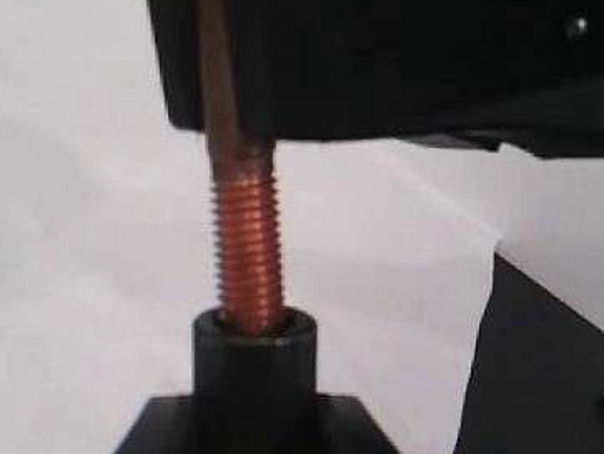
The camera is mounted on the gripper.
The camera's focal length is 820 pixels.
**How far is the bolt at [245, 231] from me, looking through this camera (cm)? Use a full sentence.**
The depth of the bolt at [245, 231] is 10.7 centimetres.

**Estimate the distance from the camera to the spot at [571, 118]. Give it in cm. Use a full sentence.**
The spot at [571, 118] lies at roughly 12.4 centimetres from the camera.

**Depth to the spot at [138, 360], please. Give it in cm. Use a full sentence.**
The distance between the lens and the spot at [138, 360] is 46.3 centimetres.

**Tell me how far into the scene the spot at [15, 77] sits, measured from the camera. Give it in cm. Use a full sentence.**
From the viewpoint of this photo, the spot at [15, 77] is 57.9 centimetres away.

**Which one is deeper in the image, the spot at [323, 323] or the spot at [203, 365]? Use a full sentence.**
Of the spot at [203, 365] and the spot at [323, 323], the one farther from the camera is the spot at [323, 323].

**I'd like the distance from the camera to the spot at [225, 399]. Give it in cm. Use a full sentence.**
Relative to the camera, the spot at [225, 399] sits at a depth of 10.5 centimetres.

